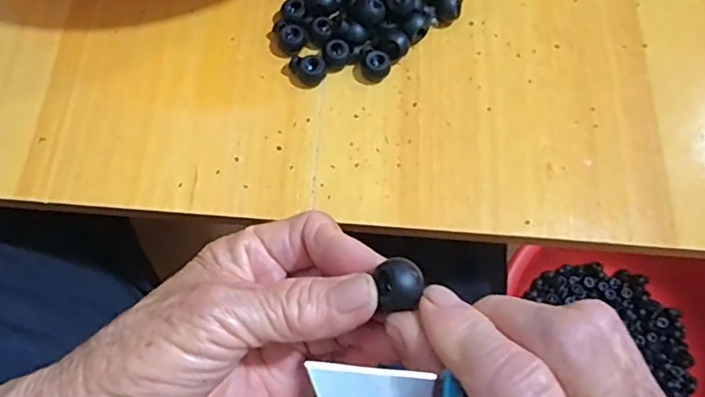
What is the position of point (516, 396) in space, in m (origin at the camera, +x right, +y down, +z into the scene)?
(0.043, 0.053, 0.158)

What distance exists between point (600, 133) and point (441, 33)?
0.114 m

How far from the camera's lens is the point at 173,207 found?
1.028 feet

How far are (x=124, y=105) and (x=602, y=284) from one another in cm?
72.9

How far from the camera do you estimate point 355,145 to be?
0.336m

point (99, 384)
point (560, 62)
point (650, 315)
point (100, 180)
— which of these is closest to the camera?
point (99, 384)

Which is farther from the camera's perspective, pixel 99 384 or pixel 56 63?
pixel 56 63

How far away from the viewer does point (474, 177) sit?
0.337m

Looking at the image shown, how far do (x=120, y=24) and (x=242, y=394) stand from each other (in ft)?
0.815

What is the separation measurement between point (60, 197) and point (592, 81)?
32.5 centimetres

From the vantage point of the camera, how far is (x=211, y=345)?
19.6 cm

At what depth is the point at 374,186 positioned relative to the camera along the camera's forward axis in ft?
1.076

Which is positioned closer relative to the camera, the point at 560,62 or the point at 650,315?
the point at 560,62

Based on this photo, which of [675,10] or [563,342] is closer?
[563,342]

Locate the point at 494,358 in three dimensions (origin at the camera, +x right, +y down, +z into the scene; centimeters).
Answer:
(4.0, 4.5, 16.7)

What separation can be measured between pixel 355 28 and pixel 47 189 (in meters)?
0.202

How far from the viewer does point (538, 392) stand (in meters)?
0.159

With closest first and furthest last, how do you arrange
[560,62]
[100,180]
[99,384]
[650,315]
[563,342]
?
[563,342]
[99,384]
[100,180]
[560,62]
[650,315]

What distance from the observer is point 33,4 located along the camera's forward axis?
0.354 m

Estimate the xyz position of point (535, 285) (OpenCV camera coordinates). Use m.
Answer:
(0.255, 0.120, 0.829)

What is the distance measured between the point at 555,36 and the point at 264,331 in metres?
0.283

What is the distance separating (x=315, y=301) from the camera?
20.4cm

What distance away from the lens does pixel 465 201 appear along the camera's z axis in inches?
13.04
